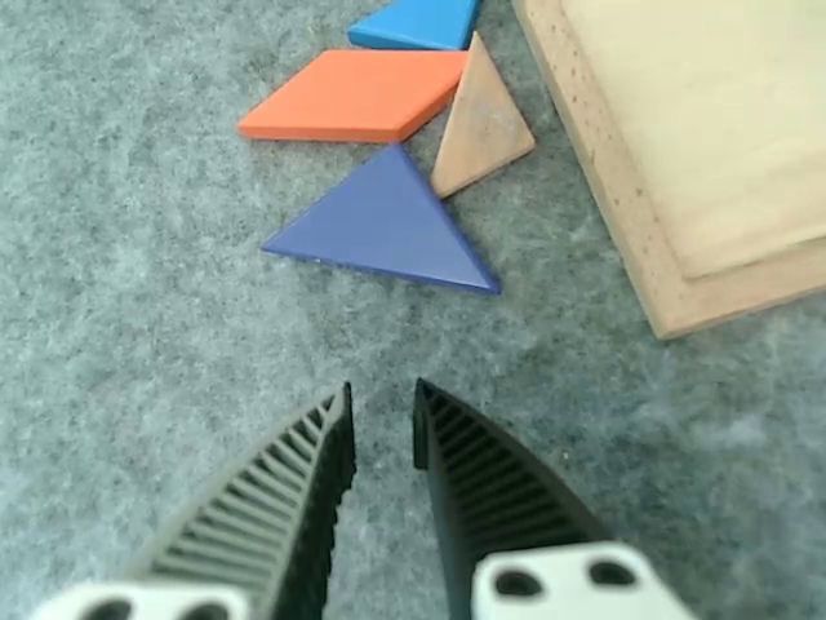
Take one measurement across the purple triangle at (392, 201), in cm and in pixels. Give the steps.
True size ≈ 3.3 cm
Opposite edges: (380, 273), (402, 148)
Size in pixels = √((402 − 380)² + (273 − 148)²) = 127 px
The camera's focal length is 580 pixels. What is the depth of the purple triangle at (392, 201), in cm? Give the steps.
Depth = focal length × true size ÷ size in pixels = 580 × 3.3 ÷ 127 = 15.1 cm
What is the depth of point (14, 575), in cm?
15.9
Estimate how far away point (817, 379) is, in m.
0.14
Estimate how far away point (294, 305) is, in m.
0.17
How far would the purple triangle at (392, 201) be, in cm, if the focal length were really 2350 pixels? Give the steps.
Depth = focal length × true size ÷ size in pixels = 2350 × 3.3 ÷ 127 = 61.1 cm
